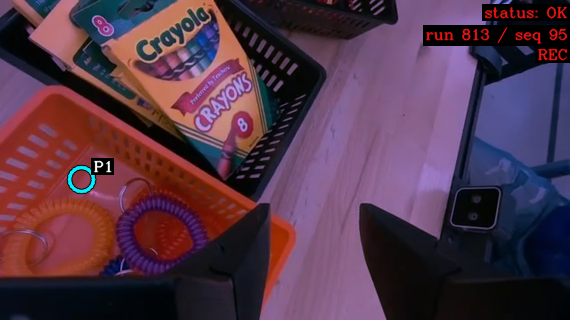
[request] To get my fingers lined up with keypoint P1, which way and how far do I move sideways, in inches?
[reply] left: 5.6 inches
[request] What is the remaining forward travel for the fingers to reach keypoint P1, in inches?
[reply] approx. 2.8 inches
